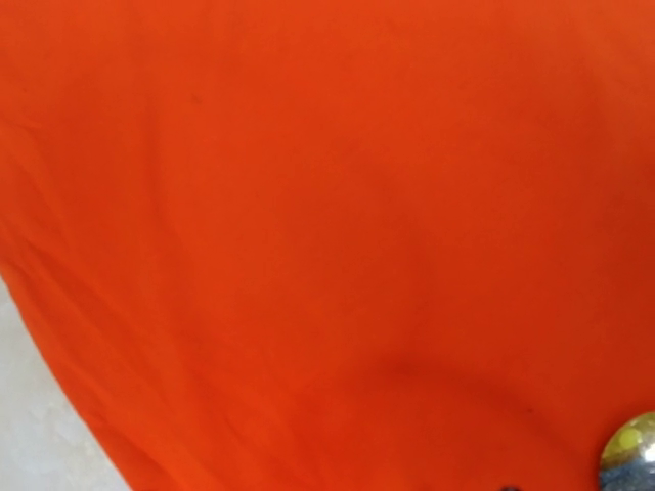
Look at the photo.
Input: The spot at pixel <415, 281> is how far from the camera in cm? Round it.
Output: 18 centimeters
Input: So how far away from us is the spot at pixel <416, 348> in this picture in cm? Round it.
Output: 18 centimeters
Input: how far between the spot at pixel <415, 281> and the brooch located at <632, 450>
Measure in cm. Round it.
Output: 10 centimeters
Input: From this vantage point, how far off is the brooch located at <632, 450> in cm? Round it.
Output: 16 centimeters
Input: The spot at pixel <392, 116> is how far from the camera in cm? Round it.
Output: 20 centimeters
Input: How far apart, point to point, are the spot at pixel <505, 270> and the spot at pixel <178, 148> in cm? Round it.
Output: 13 centimeters
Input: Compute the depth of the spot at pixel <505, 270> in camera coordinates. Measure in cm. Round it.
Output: 18 centimeters
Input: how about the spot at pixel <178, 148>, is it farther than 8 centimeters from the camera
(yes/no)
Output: Yes
